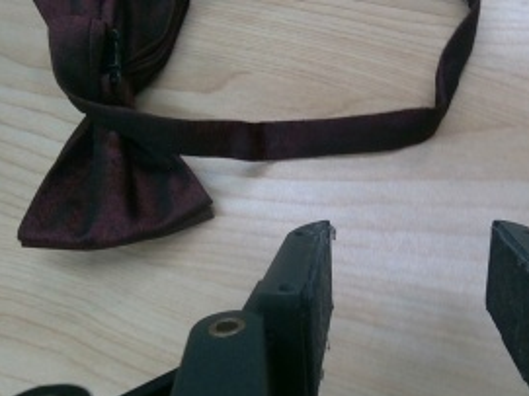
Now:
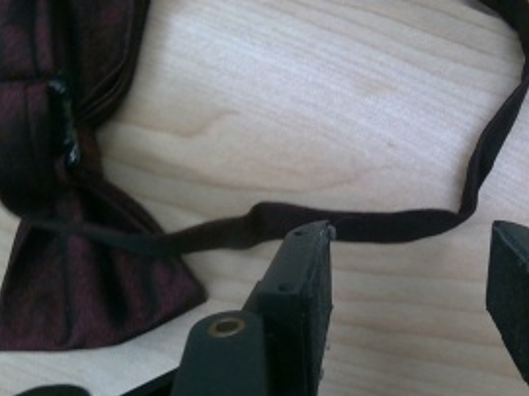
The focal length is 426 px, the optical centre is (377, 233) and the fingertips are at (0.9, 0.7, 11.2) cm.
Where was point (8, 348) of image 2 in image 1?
[35, 237]
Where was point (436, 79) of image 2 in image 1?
[404, 34]
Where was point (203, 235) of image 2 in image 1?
[212, 135]
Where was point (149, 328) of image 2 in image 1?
[160, 230]
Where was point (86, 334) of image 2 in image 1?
[104, 225]
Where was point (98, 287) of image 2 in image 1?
[120, 186]
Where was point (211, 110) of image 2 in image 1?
[227, 72]
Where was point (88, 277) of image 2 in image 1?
[113, 177]
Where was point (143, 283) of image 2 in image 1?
[158, 193]
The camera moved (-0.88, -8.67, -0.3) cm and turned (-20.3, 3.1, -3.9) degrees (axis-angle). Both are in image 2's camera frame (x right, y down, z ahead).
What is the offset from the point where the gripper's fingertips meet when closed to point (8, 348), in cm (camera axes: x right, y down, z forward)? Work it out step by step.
Match in image 1: (35, 237)
Lens distortion: small
With the camera's turn undone = (35, 237) rotated by (20.3, -3.1, 3.9) degrees = (-27, 48)
Shift in y = 48 − 348 = -300 px
Pixels from centre = 48 − 233 = -185 px
Depth = (focal length × move down − pixels from centre × move ahead) ÷ shift = (426 × (-8.67) − (-185) × (-0.3)) ÷ (-300) = (-3693.42 − 55.5) ÷ (-300) = -3748.92 ÷ (-300) = 12.5 cm
Right of the camera ≈ -11.0 cm
Down from the camera ≈ 3.4 cm
From the fingertips = (right, down, depth) − fingertips = (-11.0, 3.4, 12.5) − (0.9, 0.7, 11.2) = (-11.9, 2.7, 1.3) cm
Between the fingers? no
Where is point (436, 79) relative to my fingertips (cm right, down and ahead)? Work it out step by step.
Match in image 1: (404, 34)
Lens distortion: small
With the camera's turn undone = (404, 34) rotated by (20.3, -3.1, 3.9) degrees = (409, -194)
Shift in y = -194 − 79 = -273 px
Pixels from centre = -194 − 233 = -427 px
Depth = (focal length × move down − pixels from centre × move ahead) ÷ shift = (426 × (-8.67) − (-427) × (-0.3)) ÷ (-273) = (-3693.42 − 128.1) ÷ (-273) = -3821.52 ÷ (-273) = 14.0 cm
Right of the camera = (x − centre x) × depth ÷ focal length = (436 − 377) × 14.0 ÷ 426 = 1.9 cm
Down from the camera = (y − centre y) × depth ÷ focal length = (79 − 233) × 14.0 ÷ 426 = -5.1 cm
From the fingertips = (right, down, depth) − fingertips = (1.9, -5.1, 14.0) − (0.9, 0.7, 11.2) = (1.0, -5.8, 2.8) cm
Between the fingers? no
